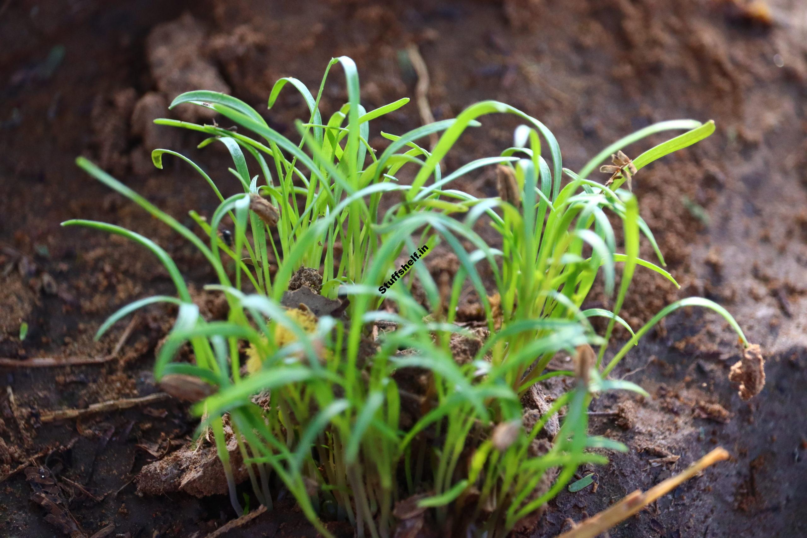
the depth at the small twig located at (101, 408)? About 0.134 metres.
What's the biggest dimension of the small twig located at (101, 408)? My estimate is 0.021 metres.
Work out how far the small twig located at (101, 408) is from the soil clod located at (749, 373). It comes to 0.099 metres.
Say the depth of the soil clod located at (749, 373). 0.120 metres from the camera.
